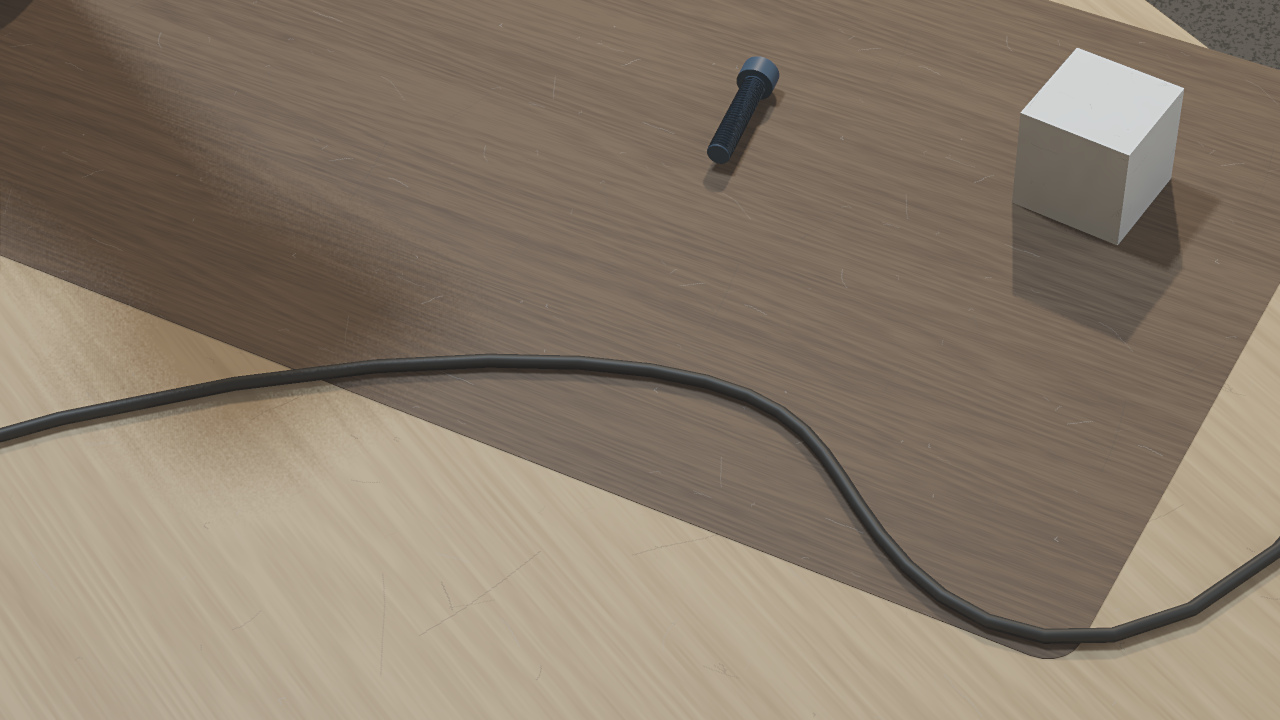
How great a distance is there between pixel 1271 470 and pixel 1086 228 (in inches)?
5.33

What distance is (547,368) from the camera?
42.09 inches

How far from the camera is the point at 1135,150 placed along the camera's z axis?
108.3 cm

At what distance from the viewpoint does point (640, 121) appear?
116.9cm

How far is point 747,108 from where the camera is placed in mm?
1157

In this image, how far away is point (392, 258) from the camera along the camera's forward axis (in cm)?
111.5

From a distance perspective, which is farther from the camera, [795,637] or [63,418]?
[63,418]

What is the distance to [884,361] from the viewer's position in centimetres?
107.0

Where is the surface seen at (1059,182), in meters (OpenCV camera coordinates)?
(0.160, -0.068, 1.109)

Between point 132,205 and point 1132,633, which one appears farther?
point 132,205

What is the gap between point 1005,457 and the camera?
1.035m

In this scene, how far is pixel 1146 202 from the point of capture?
112.2 cm

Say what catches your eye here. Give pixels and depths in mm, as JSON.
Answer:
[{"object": "bolt", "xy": [743, 106], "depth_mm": 1155}]

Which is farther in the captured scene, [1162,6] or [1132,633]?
[1162,6]

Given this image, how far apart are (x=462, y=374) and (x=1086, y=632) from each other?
25.2 cm

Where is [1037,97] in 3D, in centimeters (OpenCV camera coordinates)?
(15.1, -10.0, 110.4)

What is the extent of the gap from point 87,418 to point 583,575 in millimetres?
196

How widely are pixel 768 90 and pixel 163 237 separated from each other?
0.249 m
